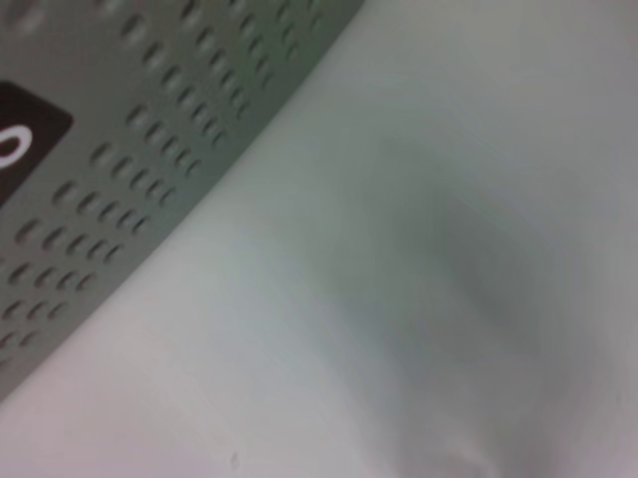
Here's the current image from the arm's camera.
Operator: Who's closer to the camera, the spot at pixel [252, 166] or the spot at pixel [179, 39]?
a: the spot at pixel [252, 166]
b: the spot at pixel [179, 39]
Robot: b
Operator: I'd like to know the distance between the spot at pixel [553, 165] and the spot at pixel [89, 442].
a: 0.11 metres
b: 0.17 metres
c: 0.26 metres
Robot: b
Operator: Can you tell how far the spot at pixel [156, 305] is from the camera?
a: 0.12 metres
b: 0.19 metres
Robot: b
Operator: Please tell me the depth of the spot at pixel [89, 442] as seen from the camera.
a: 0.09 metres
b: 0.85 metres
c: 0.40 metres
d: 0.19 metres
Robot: d
